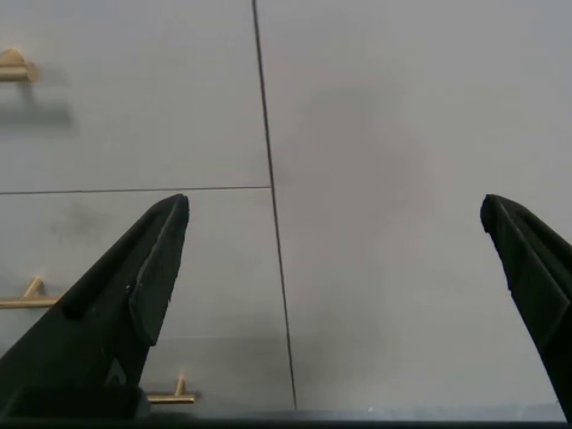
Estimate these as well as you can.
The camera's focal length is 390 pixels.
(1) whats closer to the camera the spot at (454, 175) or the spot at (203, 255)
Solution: The spot at (454, 175) is closest.
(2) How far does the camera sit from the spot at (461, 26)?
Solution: I'd say 0.240 metres.
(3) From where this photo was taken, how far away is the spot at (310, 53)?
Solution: 0.253 metres or so.
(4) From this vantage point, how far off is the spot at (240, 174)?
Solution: It's roughly 0.321 metres from the lens.
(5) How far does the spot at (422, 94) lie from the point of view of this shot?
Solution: Estimated at 0.272 metres.
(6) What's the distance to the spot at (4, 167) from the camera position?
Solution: 0.315 metres, roughly.
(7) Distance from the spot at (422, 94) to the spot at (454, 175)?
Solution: Around 0.086 metres.
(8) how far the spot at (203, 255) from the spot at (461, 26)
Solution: My estimate is 0.289 metres.
